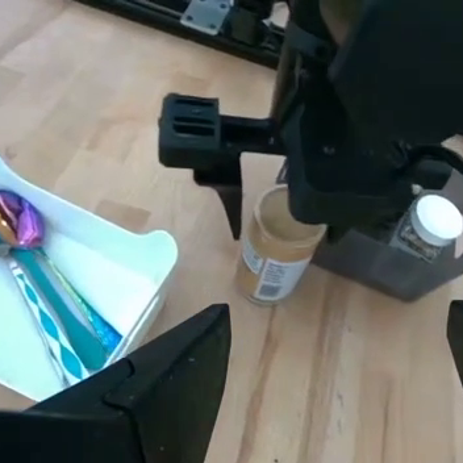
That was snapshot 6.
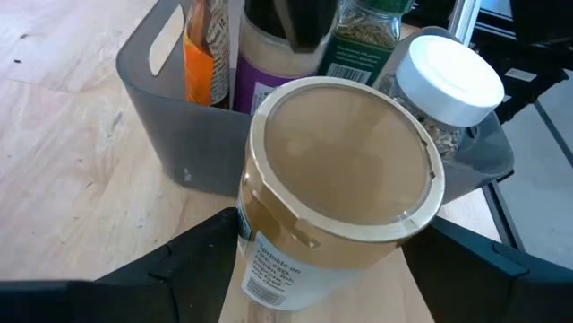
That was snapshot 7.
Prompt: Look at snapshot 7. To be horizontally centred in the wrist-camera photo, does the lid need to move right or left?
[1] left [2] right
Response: [1] left

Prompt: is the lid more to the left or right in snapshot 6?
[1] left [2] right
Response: [2] right

